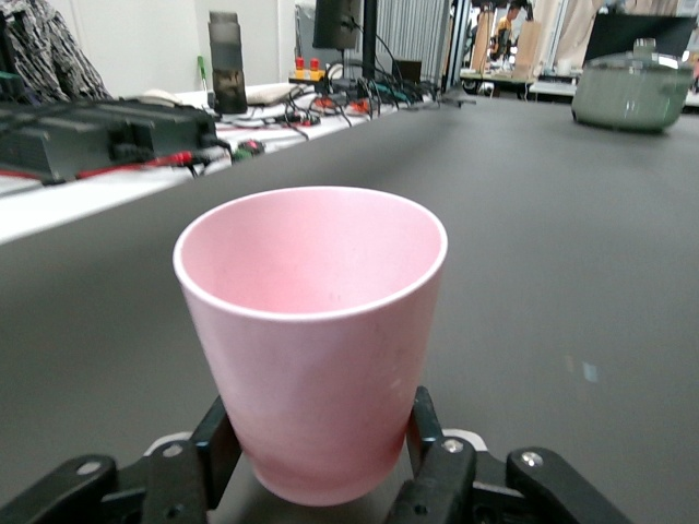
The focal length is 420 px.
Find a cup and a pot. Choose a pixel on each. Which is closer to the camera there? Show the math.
Cup: pixel (309, 283), depth ≈ 14.8 cm
Pot: pixel (631, 92), depth ≈ 97.0 cm
Depths: 14.8 < 97.0
Closer: cup
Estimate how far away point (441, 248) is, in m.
0.102
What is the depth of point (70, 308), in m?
0.262
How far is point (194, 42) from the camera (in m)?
2.598
